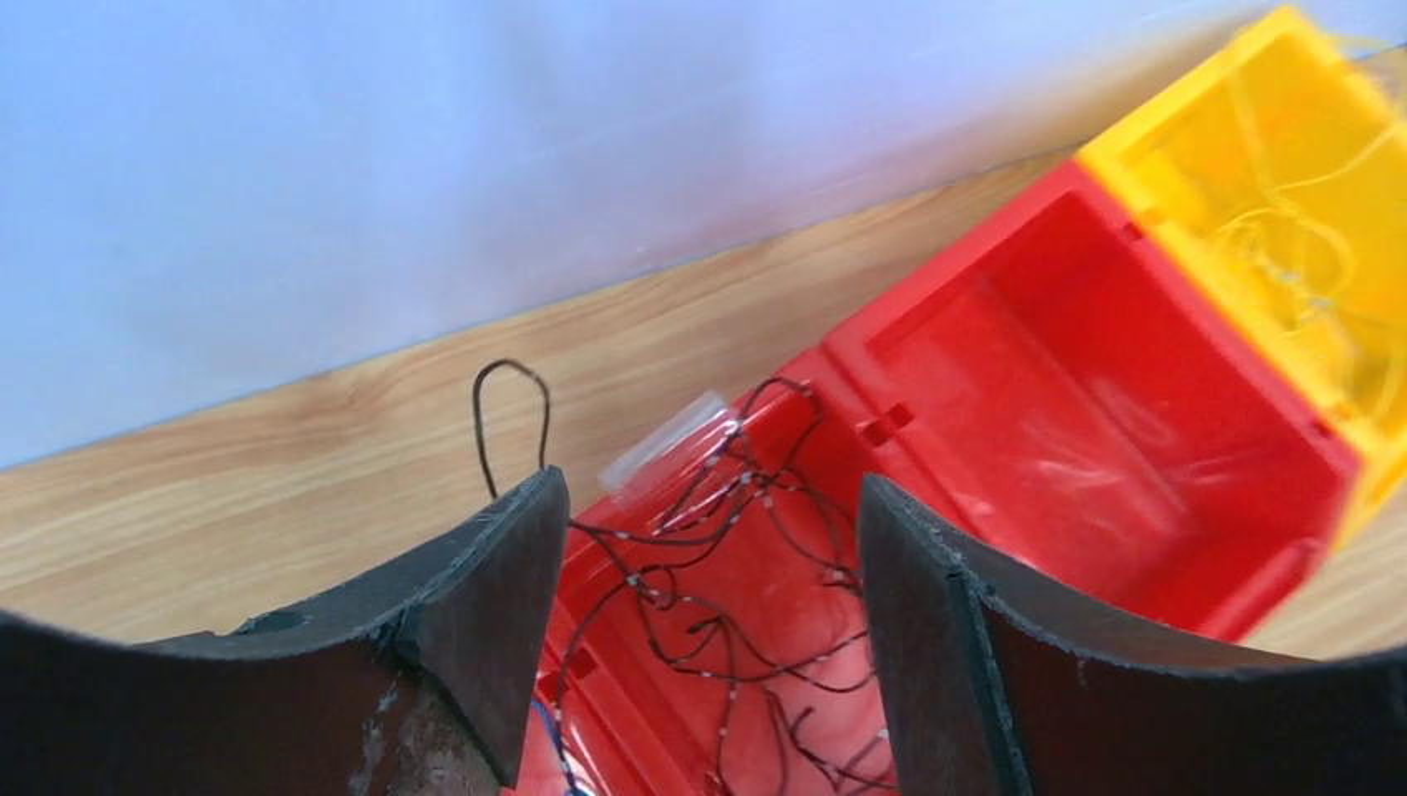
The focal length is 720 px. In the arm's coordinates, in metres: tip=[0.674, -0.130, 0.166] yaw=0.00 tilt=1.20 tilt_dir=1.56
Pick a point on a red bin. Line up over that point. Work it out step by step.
Red bin: at (619, 669)
Where the gripper would land: (698, 557)
Offset right in the picture ≈ -0.024 m
Offset up in the picture ≈ -0.040 m
Picture right, in the arm's axes = (cos(yaw), sin(yaw)) = (cos(0.00), sin(0.00)) = (1.000, 0.000)
Picture up, in the arm's axes = (-sin(yaw), cos(yaw)) = (0.000, 1.000)
Move = offset right × picture right + offset up × picture up = -0.024 × (1.000, 0.000) + (-0.040) × (0.000, 1.000) = (-0.024, -0.040) m
Target = tip + move = (0.674, -0.130) + (-0.024, -0.040) = (0.650, -0.170) m
Length of the move = √((-0.024)² + (-0.040)²) = 0.047 m
Lined up before moving (within 0.02 m)? 0.047 ≥ 0.02, so no
